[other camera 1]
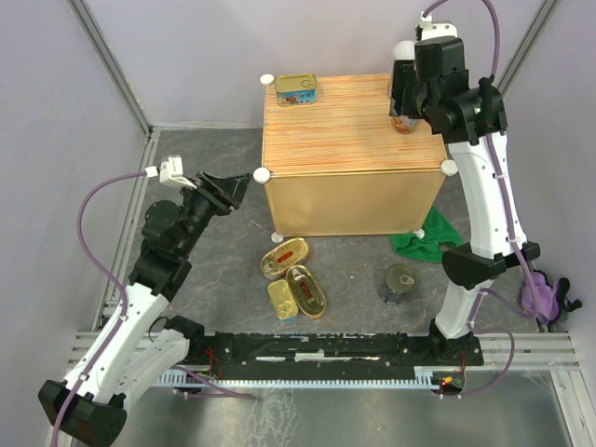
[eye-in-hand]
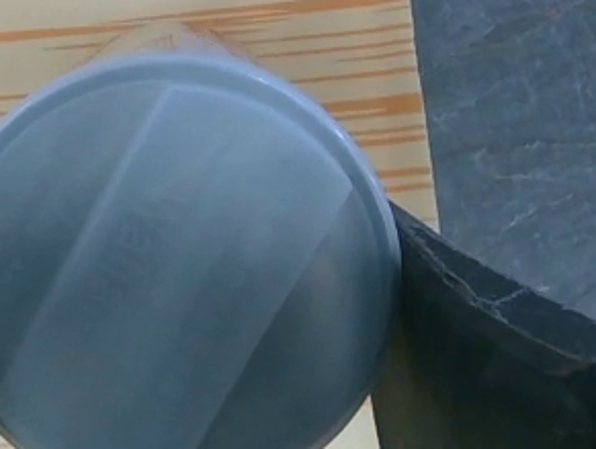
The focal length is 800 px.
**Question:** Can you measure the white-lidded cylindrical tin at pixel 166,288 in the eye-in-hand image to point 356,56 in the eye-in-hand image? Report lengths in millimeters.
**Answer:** 153 mm

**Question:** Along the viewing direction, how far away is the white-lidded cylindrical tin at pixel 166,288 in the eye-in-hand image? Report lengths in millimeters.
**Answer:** 112 mm

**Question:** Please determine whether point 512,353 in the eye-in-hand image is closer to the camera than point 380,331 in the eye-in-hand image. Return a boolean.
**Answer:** True

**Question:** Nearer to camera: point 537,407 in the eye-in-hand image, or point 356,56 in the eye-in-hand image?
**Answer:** Point 537,407 in the eye-in-hand image

